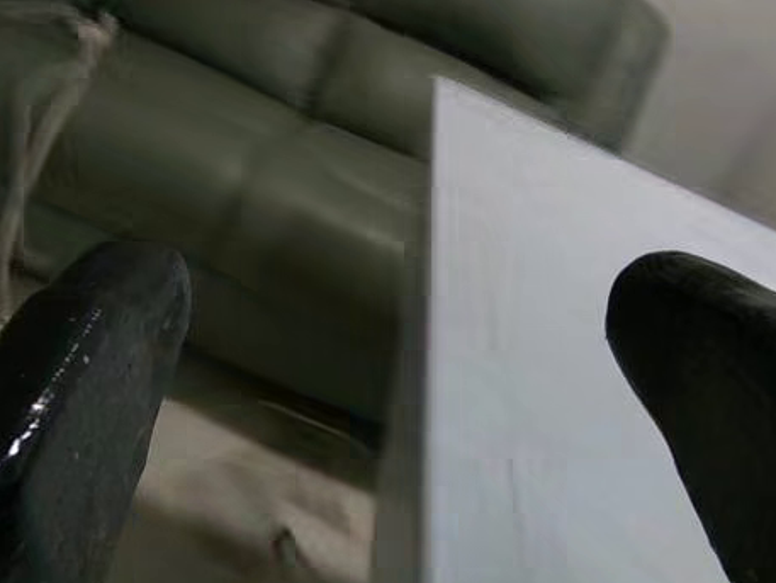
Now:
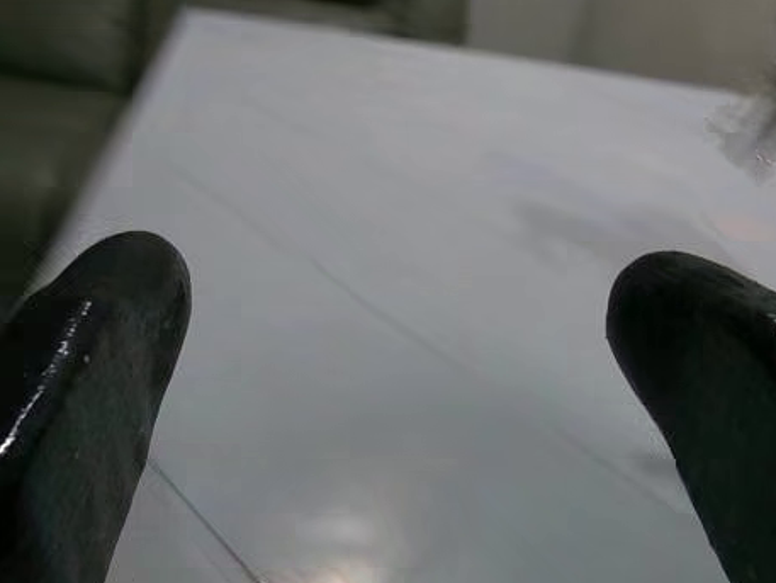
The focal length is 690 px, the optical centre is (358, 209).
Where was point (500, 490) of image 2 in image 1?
hidden
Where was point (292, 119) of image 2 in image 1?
[531, 206]
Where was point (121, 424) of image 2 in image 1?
on the gripper
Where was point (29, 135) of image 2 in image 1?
[230, 129]
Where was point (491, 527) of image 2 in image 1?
hidden
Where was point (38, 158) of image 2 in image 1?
[236, 153]
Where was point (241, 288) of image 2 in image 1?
[533, 345]
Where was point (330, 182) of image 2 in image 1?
[573, 273]
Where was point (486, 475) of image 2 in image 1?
hidden
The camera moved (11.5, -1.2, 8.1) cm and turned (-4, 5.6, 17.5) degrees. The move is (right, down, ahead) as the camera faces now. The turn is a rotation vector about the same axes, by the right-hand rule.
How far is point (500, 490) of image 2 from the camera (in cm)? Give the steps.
In image 1: hidden, so can't triangulate
Estimated depth ≈ 20.7 cm
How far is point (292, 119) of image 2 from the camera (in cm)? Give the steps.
In image 1: (531, 206)
Lens distortion: small
Corrected for the turn = (531, 206) rotated by (4, -5.6, -17.5) degrees = (447, 118)
Disparity in x = 447 − 292 = 155 px
Pixels from centre = 447 − 358 = 89 px
Depth = (focal length × move right − pixels from centre × move ahead) ÷ disparity = (690 × 11.5 − 89 × 8.1) ÷ 155 = (7935 − 720.9) ÷ 155 = 7214.1 ÷ 155 = 46.5 cm
